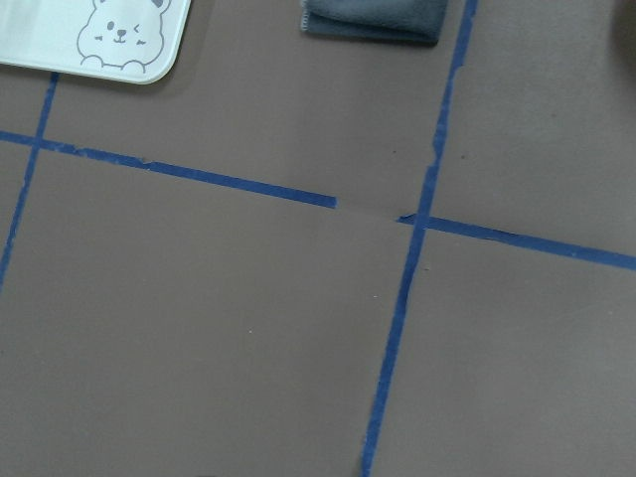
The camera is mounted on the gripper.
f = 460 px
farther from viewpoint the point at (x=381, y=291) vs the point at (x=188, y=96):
the point at (x=188, y=96)
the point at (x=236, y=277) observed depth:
393 millimeters
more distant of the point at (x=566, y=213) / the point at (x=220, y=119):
the point at (x=220, y=119)
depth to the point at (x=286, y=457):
366 millimeters
